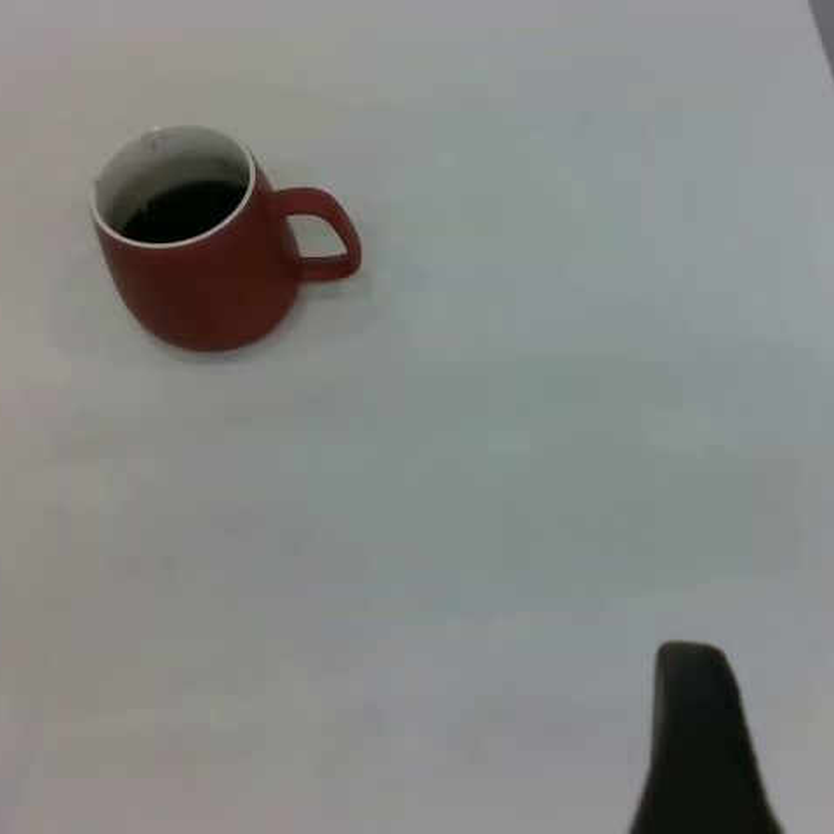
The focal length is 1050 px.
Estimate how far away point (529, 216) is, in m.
0.615
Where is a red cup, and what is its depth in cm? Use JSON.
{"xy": [212, 291], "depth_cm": 52.2}
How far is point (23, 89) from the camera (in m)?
0.661
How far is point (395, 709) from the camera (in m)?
0.472
